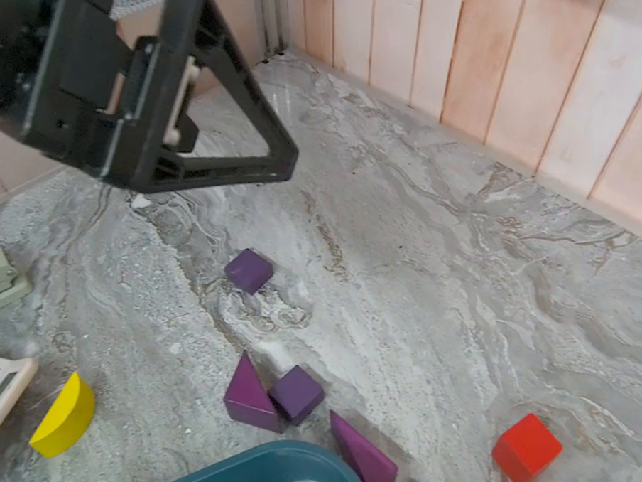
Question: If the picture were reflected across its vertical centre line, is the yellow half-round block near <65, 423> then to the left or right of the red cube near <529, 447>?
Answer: right

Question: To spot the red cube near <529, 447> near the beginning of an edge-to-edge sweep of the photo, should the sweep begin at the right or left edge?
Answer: right

